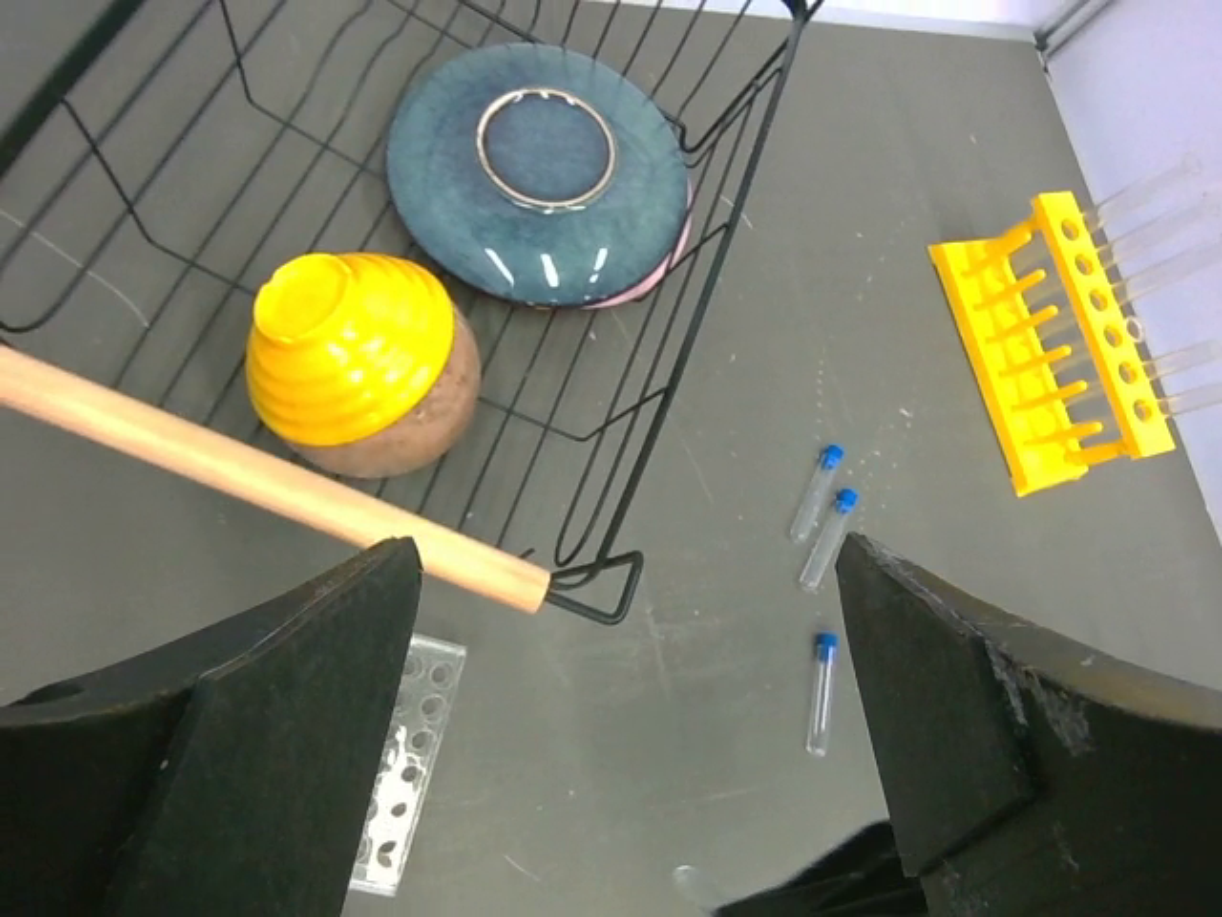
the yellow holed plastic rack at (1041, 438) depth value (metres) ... 0.641
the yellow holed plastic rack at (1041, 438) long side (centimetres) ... 21.3
